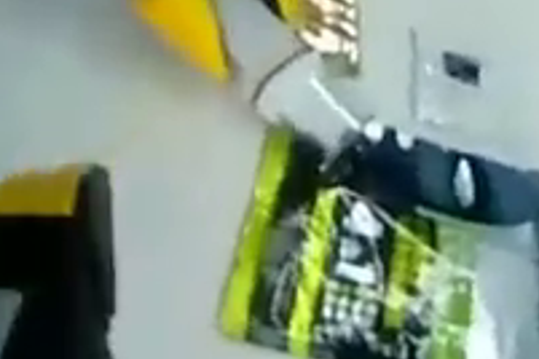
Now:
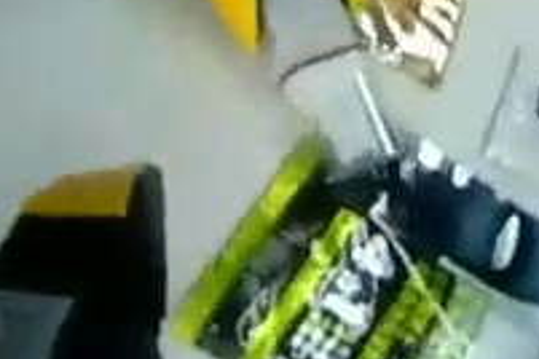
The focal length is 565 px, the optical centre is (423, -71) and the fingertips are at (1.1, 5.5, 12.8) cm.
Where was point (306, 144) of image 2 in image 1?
[275, 146]
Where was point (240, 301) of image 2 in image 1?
[267, 290]
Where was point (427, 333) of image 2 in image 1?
[432, 273]
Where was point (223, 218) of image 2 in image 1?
[230, 227]
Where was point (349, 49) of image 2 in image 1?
[294, 58]
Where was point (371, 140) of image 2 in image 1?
[344, 129]
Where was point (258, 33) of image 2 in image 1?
[225, 61]
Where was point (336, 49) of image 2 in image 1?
[285, 61]
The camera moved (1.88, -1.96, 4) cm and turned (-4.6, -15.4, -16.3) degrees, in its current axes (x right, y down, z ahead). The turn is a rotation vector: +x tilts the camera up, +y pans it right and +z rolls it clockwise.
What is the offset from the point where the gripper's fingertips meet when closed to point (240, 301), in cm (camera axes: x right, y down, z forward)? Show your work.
Match in image 1: (267, 290)
Lens distortion: too large to triangulate
Depth by eye ≈ 14.4 cm
Right of the camera ≈ -5.8 cm
Down from the camera ≈ 11.9 cm
From the fingertips = (right, down, depth) − fingertips = (-5.8, 11.9, 14.4) − (1.1, 5.5, 12.8) = (-6.9, 6.4, 1.6) cm
If I closed now, would that point be between the fingertips? no
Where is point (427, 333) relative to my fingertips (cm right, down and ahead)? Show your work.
Match in image 1: (432, 273)
Lens distortion: too large to triangulate
Depth by eye ≈ 16.4 cm
Right of the camera ≈ 0.1 cm
Down from the camera ≈ 14.5 cm
From the fingertips = (right, down, depth) − fingertips = (0.1, 14.5, 16.4) − (1.1, 5.5, 12.8) = (-1.0, 9.0, 3.6) cm
If I closed now, would that point be between the fingertips? no
